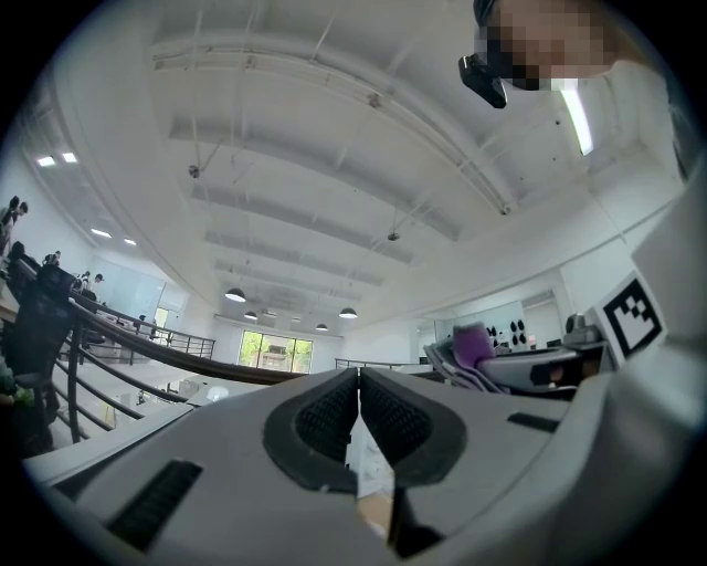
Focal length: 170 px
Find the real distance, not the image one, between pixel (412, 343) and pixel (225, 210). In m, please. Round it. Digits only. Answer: 5.8
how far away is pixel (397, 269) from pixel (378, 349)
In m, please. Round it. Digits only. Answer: 2.7
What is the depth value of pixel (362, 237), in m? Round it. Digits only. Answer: 3.9
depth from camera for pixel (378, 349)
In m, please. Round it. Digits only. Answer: 5.2
